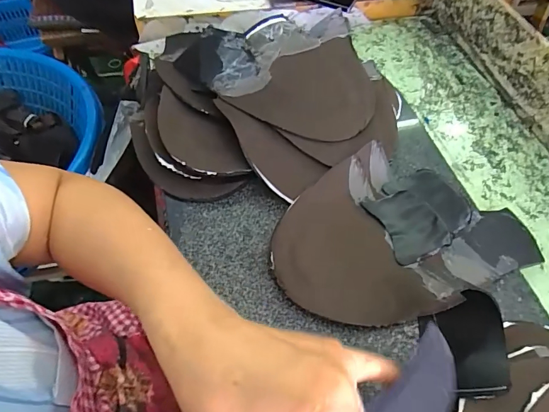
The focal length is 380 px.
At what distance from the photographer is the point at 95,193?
0.299 metres

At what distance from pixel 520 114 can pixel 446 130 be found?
0.133 meters

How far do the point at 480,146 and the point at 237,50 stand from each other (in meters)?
0.356

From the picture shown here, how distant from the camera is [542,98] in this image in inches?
20.33

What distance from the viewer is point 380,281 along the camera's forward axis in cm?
34.7

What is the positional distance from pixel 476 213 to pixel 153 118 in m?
0.389

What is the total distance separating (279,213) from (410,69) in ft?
1.228

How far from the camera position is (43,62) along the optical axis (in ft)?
2.591

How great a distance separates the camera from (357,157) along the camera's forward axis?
0.429 metres

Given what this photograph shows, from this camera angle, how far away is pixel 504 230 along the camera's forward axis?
41.6 cm

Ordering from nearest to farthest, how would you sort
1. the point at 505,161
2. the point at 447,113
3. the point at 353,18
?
the point at 505,161
the point at 447,113
the point at 353,18

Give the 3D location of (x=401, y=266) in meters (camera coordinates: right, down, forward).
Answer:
(0.120, 0.056, 0.354)

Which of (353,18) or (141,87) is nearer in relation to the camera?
(141,87)

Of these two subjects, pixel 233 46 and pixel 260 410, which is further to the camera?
pixel 233 46

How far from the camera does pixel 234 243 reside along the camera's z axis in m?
0.395

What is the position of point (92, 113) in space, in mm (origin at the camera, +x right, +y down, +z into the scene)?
(-349, -180, 748)

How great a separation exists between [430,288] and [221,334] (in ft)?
0.689

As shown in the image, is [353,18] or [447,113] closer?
[447,113]

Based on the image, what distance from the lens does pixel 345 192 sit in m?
0.416

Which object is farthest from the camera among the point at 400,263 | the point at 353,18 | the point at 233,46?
the point at 353,18

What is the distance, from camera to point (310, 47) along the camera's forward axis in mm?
459

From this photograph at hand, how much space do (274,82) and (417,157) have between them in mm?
193

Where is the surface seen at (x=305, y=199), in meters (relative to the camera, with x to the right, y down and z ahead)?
(0.034, -0.008, 0.408)
